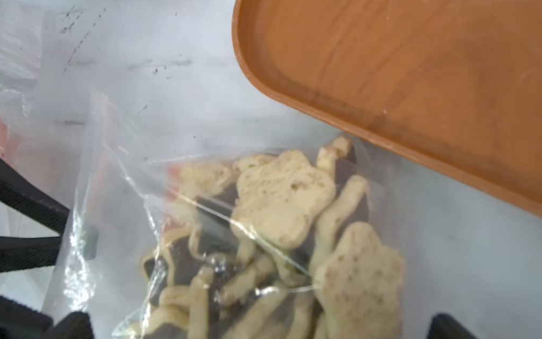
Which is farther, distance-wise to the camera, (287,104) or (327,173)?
(287,104)

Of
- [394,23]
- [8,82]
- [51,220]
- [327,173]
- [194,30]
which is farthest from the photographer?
[8,82]

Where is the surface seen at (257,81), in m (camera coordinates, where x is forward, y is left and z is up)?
(0.141, 0.006, 0.033)

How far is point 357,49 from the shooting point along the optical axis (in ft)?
0.437

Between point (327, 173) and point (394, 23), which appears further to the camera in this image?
point (394, 23)

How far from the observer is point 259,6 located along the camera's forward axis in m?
0.152

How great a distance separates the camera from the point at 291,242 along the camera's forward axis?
0.323ft

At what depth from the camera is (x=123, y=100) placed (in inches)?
7.44

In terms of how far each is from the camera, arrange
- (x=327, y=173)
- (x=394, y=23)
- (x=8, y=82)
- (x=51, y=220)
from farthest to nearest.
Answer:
(x=8, y=82) → (x=51, y=220) → (x=394, y=23) → (x=327, y=173)

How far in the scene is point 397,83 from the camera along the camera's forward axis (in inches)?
4.95

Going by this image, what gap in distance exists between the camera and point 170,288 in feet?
0.377

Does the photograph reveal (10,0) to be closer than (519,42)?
No

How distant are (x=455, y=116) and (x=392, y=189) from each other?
3.0 cm

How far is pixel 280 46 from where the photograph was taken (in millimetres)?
147

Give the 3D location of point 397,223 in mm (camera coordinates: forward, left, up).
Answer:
(124, -42, -16)

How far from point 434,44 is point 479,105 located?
0.024 meters

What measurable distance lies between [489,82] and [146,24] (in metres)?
0.163

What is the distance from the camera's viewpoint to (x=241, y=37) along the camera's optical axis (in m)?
0.148

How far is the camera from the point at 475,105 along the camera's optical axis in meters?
0.115

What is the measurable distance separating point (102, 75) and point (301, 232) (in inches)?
6.28

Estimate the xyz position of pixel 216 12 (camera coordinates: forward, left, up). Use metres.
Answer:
(0.168, 0.027, 0.071)

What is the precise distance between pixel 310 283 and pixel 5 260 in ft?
0.476

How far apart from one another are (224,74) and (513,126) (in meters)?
0.112
